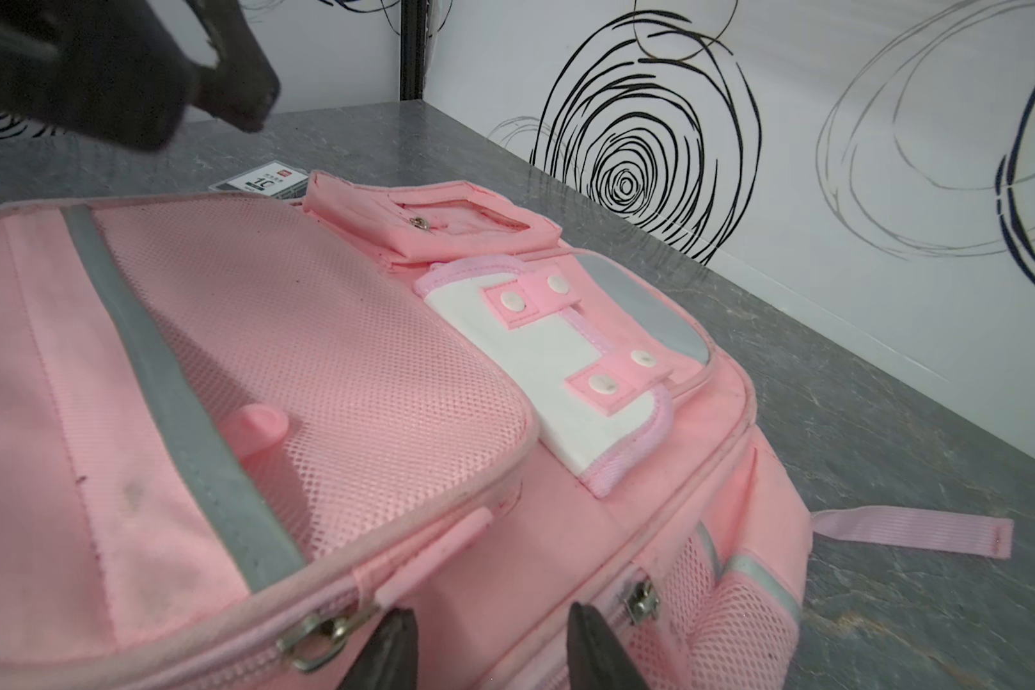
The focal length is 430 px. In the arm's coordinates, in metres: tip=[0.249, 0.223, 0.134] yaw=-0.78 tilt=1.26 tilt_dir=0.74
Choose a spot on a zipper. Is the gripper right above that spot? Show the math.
Zipper: pixel (642, 599)
Going straight down, the gripper lands at: (472, 651)
Offset right in the picture ≈ 0.054 m
Offset up in the picture ≈ 0.018 m
Picture right, in the arm's axes = (cos(yaw), sin(yaw)) = (cos(-0.78), sin(-0.78)) = (0.711, -0.703)
Picture up, in the arm's axes = (-sin(yaw), cos(yaw)) = (0.703, 0.711)
Move = offset right * picture right + offset up * picture up = 0.054 * (0.711, -0.703) + 0.018 * (0.703, 0.711) = (0.051, -0.025) m
Target = tip + move = (0.249, 0.223) + (0.051, -0.025) = (0.300, 0.198) m
Distance to move = sqrt(0.051^2 + (-0.025)^2) = 0.057 m
Lined up (within 0.02 m)? 0.057 >= 0.02, so no
